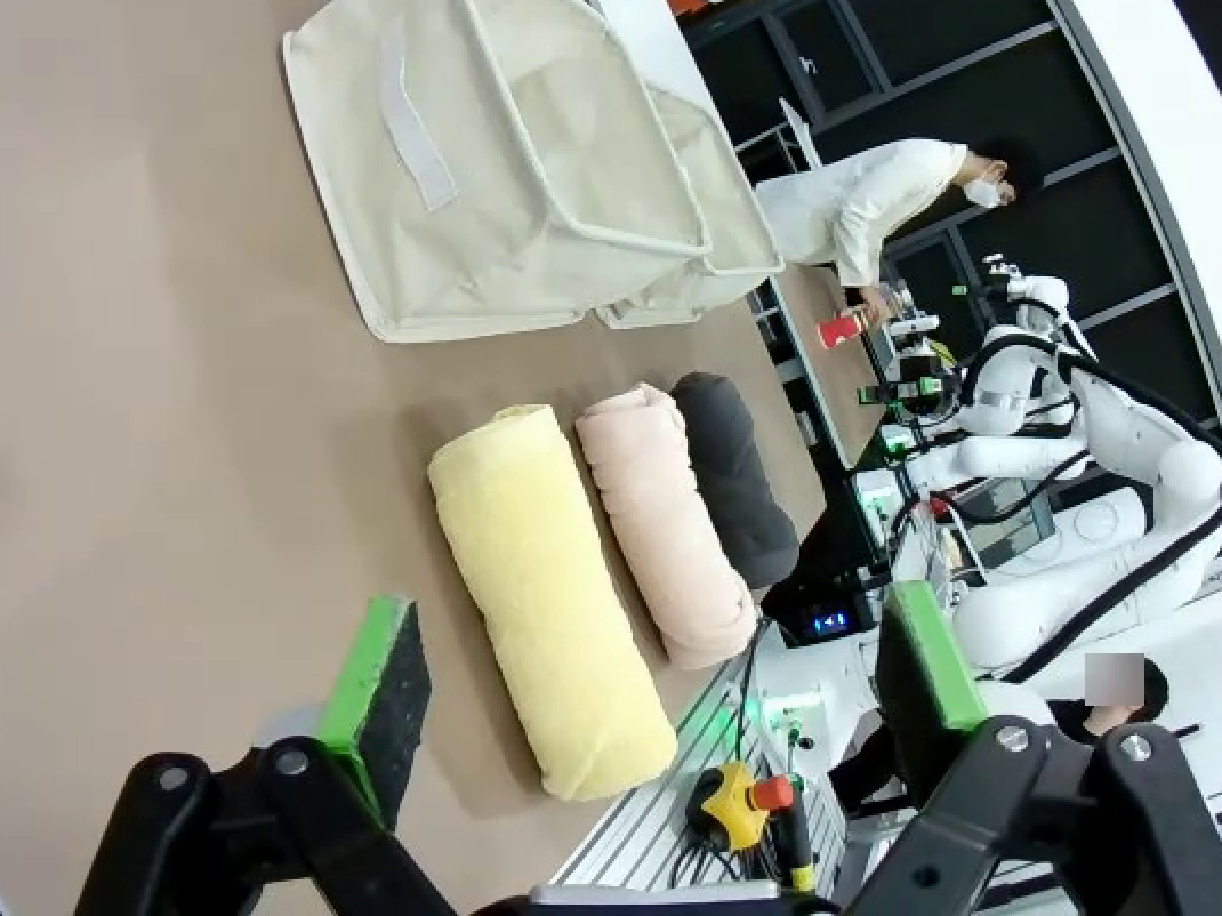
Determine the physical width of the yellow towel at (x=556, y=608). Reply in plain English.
For the yellow towel at (x=556, y=608), the width is 7.5cm.
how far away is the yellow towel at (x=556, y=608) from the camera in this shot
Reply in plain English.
From where the picture was taken, the yellow towel at (x=556, y=608) is about 42.3cm away.
